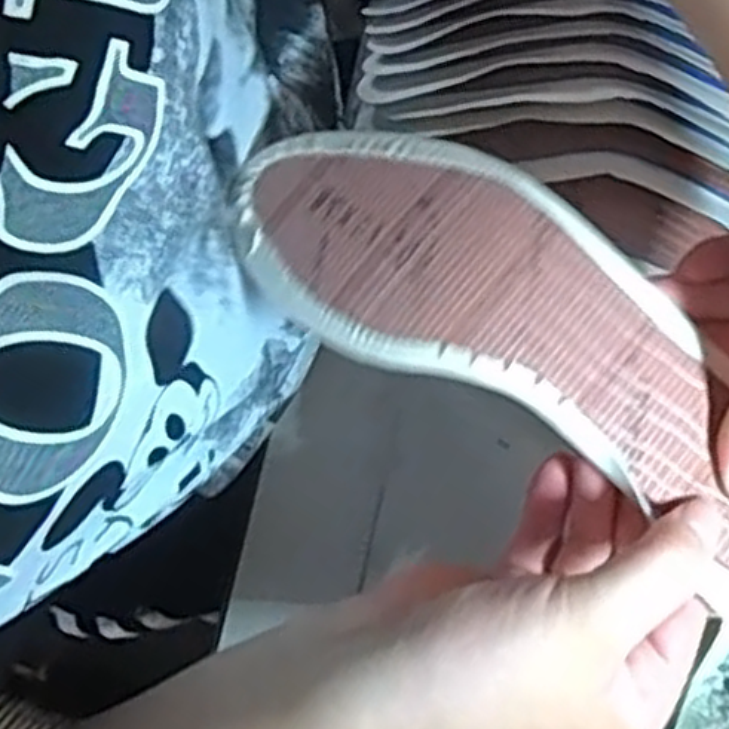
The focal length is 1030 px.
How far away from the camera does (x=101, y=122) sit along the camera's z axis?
0.26 meters

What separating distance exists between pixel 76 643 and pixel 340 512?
0.20 meters

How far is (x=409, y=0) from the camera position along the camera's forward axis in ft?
1.67

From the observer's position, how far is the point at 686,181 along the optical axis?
1.641 ft

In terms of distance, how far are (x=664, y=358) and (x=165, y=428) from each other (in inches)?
6.30

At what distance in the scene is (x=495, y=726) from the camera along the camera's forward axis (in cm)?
30.8

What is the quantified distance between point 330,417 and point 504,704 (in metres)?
0.26

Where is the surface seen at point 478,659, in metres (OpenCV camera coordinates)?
(0.033, 0.083, 0.304)

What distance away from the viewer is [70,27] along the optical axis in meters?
0.24

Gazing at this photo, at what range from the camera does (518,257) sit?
0.34 meters

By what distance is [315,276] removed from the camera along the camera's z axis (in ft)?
1.17

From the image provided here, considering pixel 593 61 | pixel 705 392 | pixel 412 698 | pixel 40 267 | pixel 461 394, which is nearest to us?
pixel 40 267

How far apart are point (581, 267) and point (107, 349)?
0.15m

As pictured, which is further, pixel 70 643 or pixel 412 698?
pixel 70 643

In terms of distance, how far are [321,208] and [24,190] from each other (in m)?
0.13

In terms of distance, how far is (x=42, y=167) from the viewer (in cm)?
25.6

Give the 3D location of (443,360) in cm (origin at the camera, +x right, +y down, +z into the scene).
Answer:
(2.5, -0.2, 33.6)

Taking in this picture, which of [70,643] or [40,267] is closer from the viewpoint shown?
[40,267]

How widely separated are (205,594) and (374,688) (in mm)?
323

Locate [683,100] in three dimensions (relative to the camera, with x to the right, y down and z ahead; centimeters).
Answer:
(15.4, -12.7, 48.7)

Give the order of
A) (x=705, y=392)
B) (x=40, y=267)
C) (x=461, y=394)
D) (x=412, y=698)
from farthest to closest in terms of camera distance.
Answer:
(x=461, y=394) > (x=705, y=392) > (x=412, y=698) > (x=40, y=267)

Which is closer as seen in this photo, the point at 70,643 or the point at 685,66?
the point at 685,66

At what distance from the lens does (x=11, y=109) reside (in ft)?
0.79
